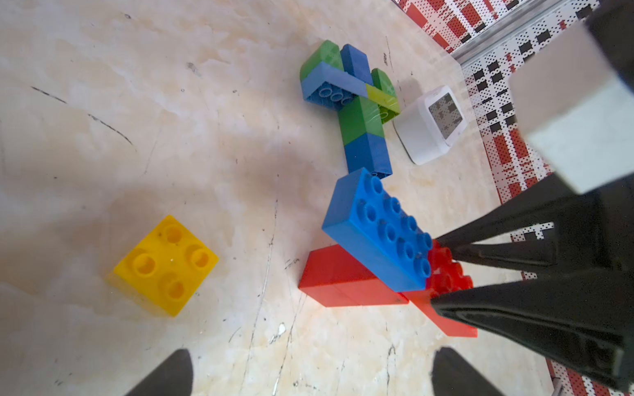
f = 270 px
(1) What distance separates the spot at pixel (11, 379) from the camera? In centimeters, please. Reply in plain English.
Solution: The camera is separated from the spot at pixel (11, 379) by 10.7 cm.
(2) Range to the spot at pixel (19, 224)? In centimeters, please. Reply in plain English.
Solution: The spot at pixel (19, 224) has a depth from the camera of 12.1 cm.
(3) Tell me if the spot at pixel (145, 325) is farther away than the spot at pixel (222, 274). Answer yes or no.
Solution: No
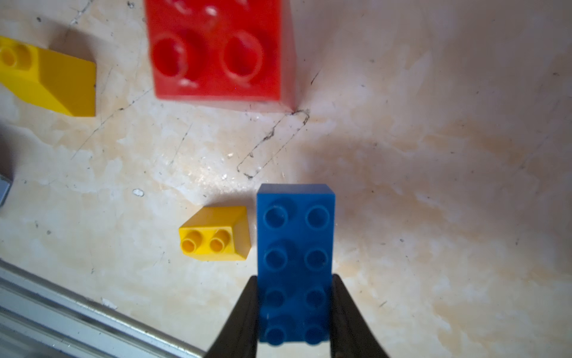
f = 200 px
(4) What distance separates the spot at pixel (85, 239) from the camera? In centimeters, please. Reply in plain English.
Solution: The camera is separated from the spot at pixel (85, 239) by 15.4 cm.
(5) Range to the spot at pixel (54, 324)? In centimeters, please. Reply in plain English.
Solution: The spot at pixel (54, 324) has a depth from the camera of 17.4 cm.
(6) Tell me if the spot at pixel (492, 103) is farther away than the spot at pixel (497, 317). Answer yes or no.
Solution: No
